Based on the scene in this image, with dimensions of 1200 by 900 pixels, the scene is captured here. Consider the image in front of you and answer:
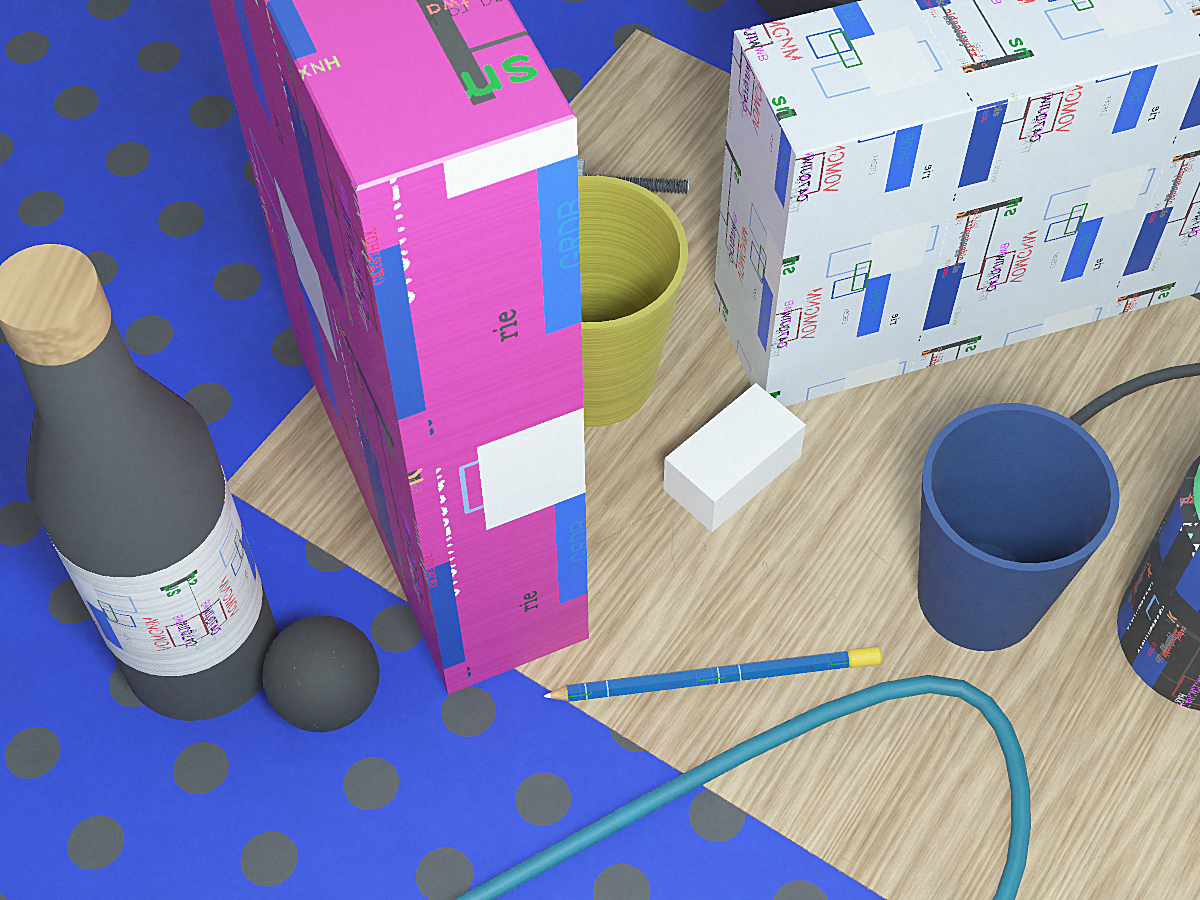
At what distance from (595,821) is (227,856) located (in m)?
0.134

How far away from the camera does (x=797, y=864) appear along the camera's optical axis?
2.161 feet

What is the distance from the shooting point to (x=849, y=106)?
63.3cm

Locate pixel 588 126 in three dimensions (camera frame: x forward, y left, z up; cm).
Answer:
(84.3, 0.5, 14.9)

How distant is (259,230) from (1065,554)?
0.376 meters

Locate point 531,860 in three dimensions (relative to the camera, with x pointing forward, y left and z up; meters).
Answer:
(0.652, 0.024, -0.146)

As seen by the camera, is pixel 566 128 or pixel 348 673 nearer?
pixel 566 128

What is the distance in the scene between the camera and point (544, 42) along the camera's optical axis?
0.873m

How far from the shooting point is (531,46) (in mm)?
467

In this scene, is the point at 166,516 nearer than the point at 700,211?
Yes

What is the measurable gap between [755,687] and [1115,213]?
23.3 cm

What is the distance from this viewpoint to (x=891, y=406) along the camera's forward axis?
761 mm

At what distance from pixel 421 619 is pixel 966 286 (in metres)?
0.251

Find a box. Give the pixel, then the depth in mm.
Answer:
[433,296], 490 mm

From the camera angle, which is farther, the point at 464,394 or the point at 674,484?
the point at 674,484

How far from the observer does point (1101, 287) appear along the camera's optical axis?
761 mm

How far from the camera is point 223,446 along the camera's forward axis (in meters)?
0.754

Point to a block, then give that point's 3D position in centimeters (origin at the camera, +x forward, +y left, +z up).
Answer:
(733,457), at (72.0, -5.2, -0.3)

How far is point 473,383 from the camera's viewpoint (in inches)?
20.90
